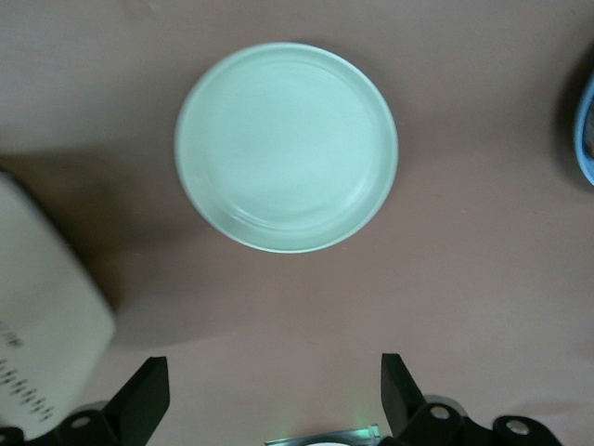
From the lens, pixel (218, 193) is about 35.7 centimeters away.
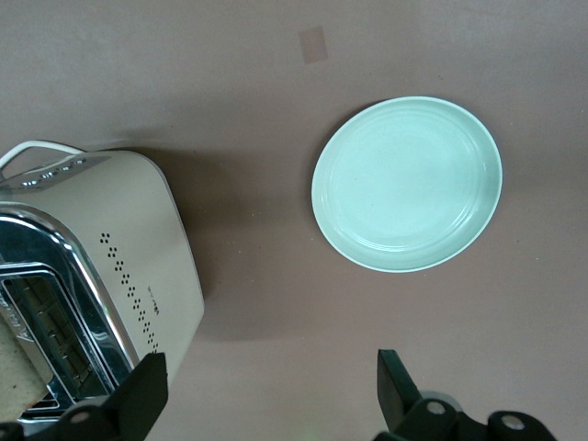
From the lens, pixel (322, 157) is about 37.1 centimeters away.
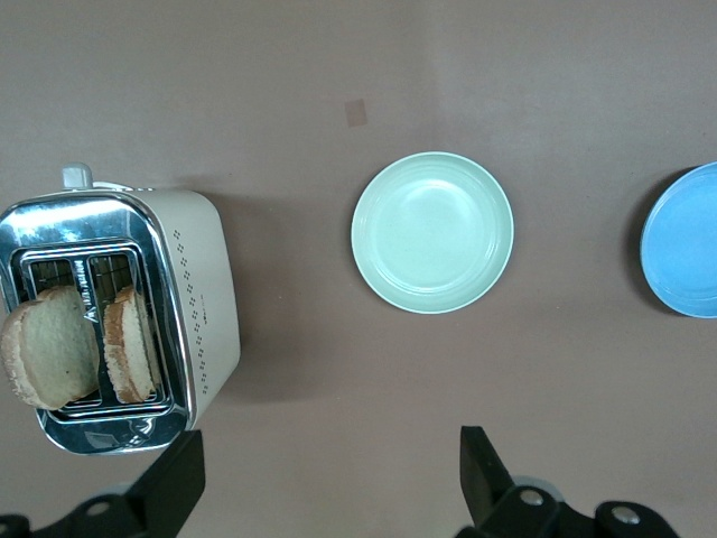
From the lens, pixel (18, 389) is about 35.3 centimeters away.
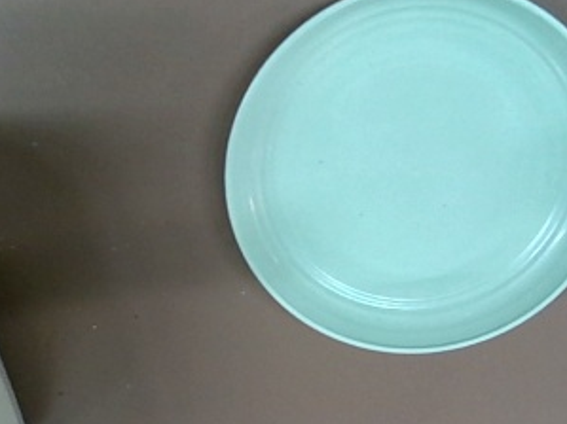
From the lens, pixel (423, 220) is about 39.9 centimeters away.
